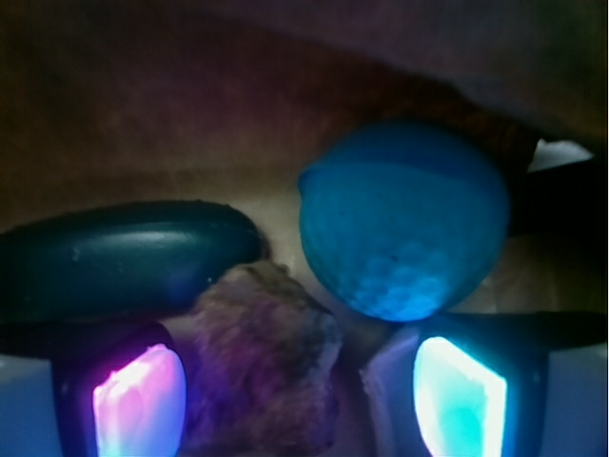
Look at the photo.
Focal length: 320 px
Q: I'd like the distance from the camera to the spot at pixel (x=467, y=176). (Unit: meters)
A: 0.050 metres
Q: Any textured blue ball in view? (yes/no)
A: yes
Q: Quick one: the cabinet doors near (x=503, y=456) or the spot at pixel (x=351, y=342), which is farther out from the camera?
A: cabinet doors not found
